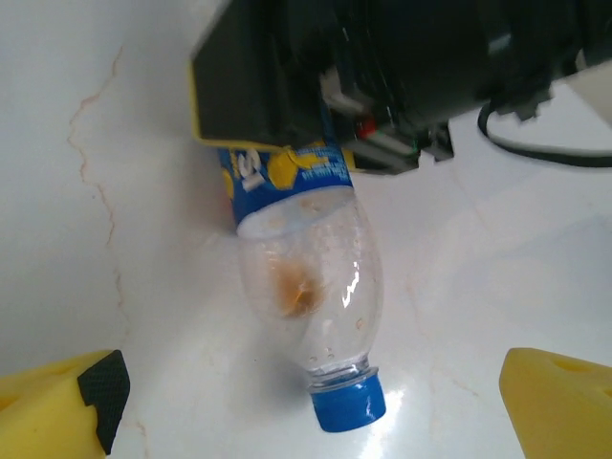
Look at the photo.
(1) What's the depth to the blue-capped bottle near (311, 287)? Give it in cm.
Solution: 14.8 cm.
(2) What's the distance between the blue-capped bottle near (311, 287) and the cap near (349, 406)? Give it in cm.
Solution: 5.1 cm.
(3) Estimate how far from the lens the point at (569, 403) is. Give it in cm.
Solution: 7.0 cm.
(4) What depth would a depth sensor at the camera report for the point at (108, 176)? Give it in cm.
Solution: 18.3 cm.
